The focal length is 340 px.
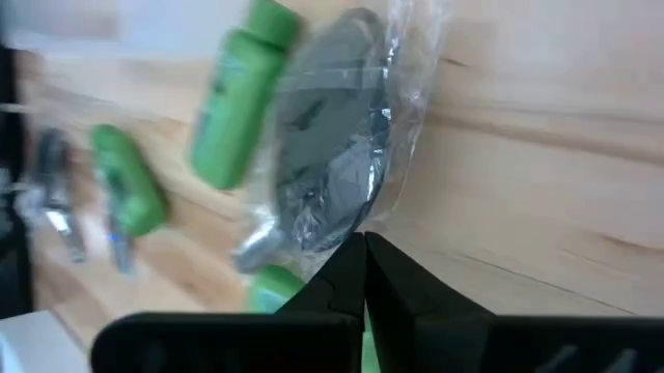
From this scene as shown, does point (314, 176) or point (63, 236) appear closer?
point (314, 176)

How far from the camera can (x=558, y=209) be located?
113 millimetres

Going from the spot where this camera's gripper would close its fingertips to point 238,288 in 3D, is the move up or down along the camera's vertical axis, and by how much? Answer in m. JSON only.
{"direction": "down", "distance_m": 0.048}

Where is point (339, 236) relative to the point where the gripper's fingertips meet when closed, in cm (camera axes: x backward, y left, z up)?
(-3.0, 0.8, -0.1)

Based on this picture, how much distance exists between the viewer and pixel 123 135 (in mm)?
273

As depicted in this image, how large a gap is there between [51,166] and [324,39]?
0.412 meters

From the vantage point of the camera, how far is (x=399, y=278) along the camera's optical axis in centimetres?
7.3

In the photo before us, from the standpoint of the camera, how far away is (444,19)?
0.127 meters

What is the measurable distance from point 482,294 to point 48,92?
506 millimetres

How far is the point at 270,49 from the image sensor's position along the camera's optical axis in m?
0.154

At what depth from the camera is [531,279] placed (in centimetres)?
12.0

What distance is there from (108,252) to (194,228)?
0.171 m

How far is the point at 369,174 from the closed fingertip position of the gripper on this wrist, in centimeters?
3.3

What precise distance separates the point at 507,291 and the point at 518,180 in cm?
4.2

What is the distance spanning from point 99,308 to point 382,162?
409 millimetres

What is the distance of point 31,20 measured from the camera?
403 millimetres

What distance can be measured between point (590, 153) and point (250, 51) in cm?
13.9

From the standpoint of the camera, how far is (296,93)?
14.5cm

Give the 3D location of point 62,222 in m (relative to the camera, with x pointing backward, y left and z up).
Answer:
(-0.423, 0.342, -0.042)

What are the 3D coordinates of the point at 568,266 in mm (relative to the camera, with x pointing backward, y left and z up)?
(-113, -80, -26)

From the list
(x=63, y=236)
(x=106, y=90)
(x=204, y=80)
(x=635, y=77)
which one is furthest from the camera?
(x=63, y=236)

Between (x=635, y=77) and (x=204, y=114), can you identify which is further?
(x=204, y=114)

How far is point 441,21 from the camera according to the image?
12.8cm

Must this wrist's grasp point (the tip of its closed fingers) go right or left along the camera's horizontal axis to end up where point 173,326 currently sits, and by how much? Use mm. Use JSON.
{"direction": "left", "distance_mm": 27}

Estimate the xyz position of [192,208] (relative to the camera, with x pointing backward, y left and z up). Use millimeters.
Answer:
(-244, 102, -15)

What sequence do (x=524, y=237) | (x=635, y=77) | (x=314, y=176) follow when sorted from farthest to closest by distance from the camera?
(x=314, y=176) > (x=524, y=237) > (x=635, y=77)
